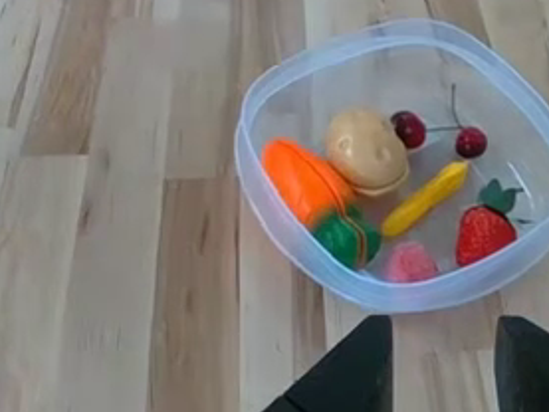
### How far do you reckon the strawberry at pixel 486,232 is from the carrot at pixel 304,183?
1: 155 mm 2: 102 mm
2

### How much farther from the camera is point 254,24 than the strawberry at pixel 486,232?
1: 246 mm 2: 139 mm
2

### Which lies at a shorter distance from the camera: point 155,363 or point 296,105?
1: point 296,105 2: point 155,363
2

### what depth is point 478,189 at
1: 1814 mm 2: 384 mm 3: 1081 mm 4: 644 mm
2

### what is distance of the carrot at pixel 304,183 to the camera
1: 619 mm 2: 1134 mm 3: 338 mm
3

